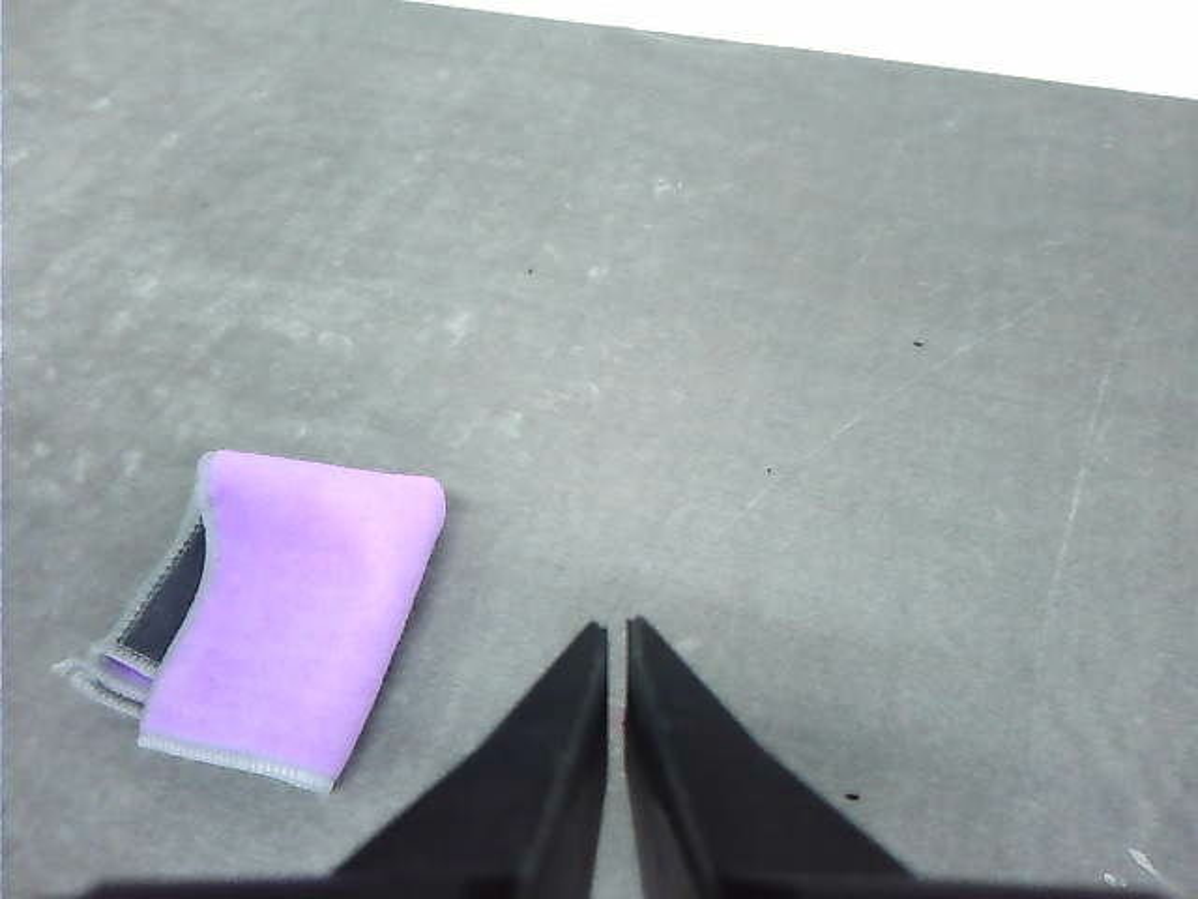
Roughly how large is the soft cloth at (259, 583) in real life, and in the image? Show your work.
Real size ≈ 12.5 cm
Edges: (191, 757), (307, 462)
Apparent size = √((307 − 191)² + (757 − 462)²) = 317 px
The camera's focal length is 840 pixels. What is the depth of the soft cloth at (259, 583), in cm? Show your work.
Distance from the camera = focal length × real size / apparent size = 840 × 12.5 / 317 = 33.1 cm
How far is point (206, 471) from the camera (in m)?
0.381
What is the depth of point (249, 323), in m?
0.484
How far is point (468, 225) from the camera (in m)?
0.532
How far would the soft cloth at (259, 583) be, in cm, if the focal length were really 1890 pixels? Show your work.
Distance from the camera = focal length × real size / apparent size = 1890 × 12.5 / 317 = 74.5 cm
